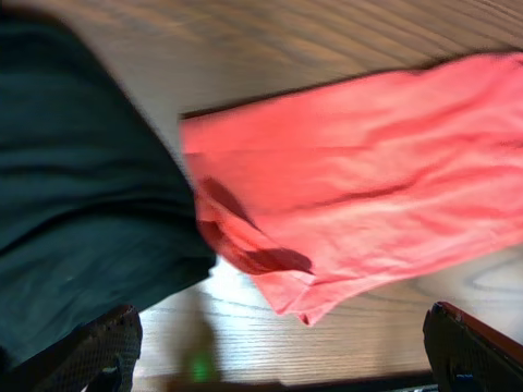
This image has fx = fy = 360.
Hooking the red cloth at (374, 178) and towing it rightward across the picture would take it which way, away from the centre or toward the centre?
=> away from the centre
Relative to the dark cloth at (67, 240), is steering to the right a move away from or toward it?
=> away from
